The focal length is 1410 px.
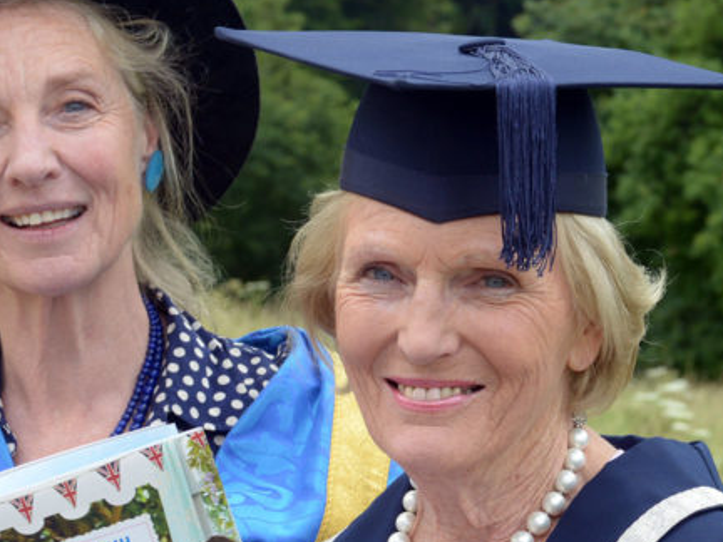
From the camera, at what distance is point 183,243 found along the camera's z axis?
2919 mm

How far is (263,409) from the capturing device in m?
2.59

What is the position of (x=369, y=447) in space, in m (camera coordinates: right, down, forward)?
(0.01, 0.33, 2.61)

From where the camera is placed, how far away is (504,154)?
67.6 inches

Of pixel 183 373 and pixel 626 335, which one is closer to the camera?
pixel 626 335

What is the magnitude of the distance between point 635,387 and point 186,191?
7822 mm

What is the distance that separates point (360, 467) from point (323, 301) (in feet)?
1.74

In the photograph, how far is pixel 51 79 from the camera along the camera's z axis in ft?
7.80

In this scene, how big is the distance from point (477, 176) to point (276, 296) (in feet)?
2.10

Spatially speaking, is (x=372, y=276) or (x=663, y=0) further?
(x=663, y=0)

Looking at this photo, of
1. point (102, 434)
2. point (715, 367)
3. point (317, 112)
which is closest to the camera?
point (102, 434)

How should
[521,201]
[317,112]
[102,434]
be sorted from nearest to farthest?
1. [521,201]
2. [102,434]
3. [317,112]

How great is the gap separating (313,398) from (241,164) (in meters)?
0.57

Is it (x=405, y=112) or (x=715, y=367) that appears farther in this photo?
(x=715, y=367)

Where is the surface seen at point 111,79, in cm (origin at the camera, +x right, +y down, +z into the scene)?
(-44, -34, 247)

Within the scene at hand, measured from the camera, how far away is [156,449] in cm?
181

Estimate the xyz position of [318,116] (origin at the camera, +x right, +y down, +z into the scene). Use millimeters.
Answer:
(-900, -3264, 29702)

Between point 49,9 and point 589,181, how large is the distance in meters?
1.08

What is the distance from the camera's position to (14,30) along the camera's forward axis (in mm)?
2404

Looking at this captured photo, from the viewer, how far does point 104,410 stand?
2.59 m

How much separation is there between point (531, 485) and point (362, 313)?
0.35m

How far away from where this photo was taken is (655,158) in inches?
921

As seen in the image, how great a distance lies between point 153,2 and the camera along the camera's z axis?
103 inches
